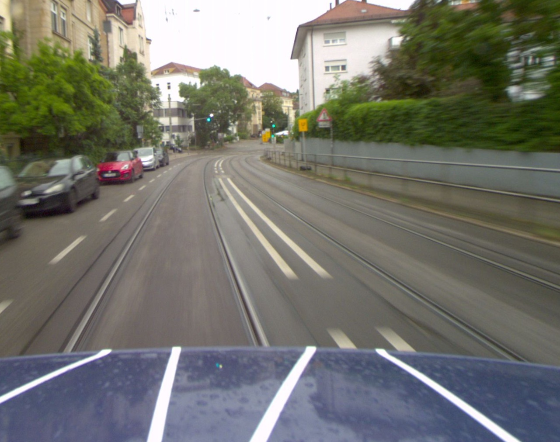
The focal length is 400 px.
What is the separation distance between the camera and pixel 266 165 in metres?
27.0

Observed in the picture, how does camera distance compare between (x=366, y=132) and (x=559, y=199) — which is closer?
(x=559, y=199)

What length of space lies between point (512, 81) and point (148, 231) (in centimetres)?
997

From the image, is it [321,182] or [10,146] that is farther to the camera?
[10,146]

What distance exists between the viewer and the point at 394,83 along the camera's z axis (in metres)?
19.6

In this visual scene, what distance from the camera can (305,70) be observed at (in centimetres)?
4717

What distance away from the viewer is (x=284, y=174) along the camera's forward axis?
19.8m

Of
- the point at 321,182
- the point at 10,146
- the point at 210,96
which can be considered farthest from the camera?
the point at 210,96

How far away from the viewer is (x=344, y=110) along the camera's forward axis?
20754mm

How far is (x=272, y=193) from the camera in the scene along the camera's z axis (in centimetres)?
1316

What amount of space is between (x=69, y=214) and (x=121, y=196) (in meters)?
4.00

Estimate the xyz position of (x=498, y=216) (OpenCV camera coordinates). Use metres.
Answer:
(3.93, -0.19, 8.96)

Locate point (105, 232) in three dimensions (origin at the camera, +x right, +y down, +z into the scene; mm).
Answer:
(-3463, 293, 7492)

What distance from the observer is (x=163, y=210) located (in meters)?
9.90

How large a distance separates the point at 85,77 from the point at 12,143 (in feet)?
19.9

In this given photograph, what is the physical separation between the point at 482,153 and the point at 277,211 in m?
6.07

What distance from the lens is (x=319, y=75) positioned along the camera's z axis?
4139 centimetres

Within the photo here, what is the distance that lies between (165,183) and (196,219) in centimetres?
869

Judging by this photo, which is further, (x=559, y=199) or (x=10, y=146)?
(x=10, y=146)

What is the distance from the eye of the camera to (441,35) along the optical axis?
1328 cm

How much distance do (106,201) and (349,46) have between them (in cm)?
3578

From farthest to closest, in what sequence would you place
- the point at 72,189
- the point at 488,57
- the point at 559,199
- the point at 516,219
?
the point at 488,57
the point at 559,199
the point at 72,189
the point at 516,219

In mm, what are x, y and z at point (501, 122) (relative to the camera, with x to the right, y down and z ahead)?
(5386, -2622, 11606)
